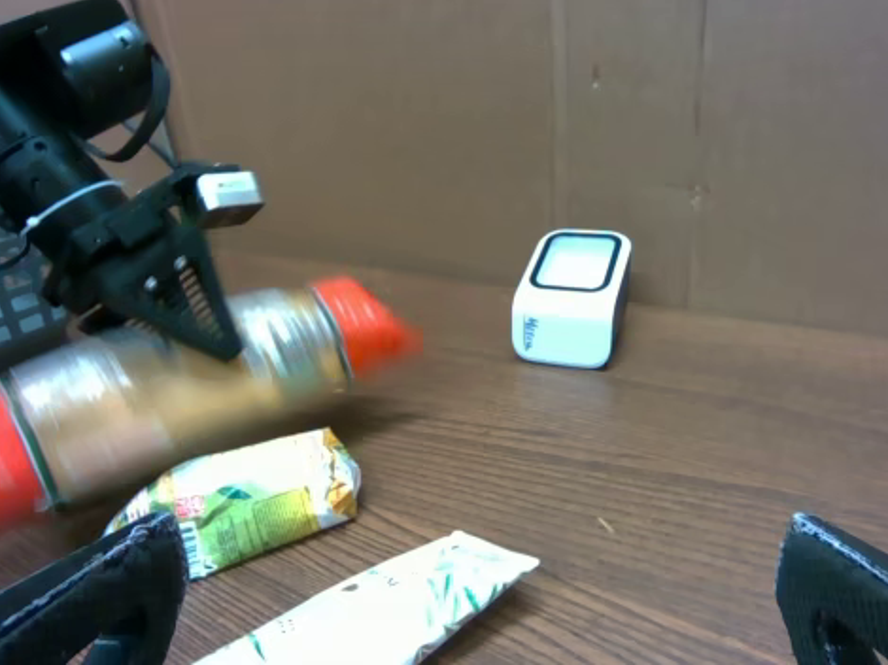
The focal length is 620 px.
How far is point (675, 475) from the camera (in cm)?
39.8
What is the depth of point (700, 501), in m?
0.374
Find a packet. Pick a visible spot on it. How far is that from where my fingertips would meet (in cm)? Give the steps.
Where the fingertips would meet: pixel (477, 547), depth ≈ 9.5 cm
Packet: pixel (263, 494), depth ≈ 34.8 cm
Forward = object depth − fingertip depth = 34.8 − 9.5 = 25.3 cm
Right of the fingertips ≈ -12.2 cm
Down from the fingertips ≈ 6.3 cm
Distance = √(forward² + right² + down²) = √(25.3² + (-12.2)² + 6.3²) = 28.8 cm
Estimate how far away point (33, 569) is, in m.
0.365
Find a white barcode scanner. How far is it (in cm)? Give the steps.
Pixel: (569, 299)
Opposite edges: (518, 290), (623, 303)
Size in pixels = √((623 − 518)² + (303 − 290)²) = 106 px
True size ≈ 9.2 cm
Distance = focal length × true size ÷ size in pixels = 620 × 9.2 ÷ 106 = 53.8 cm
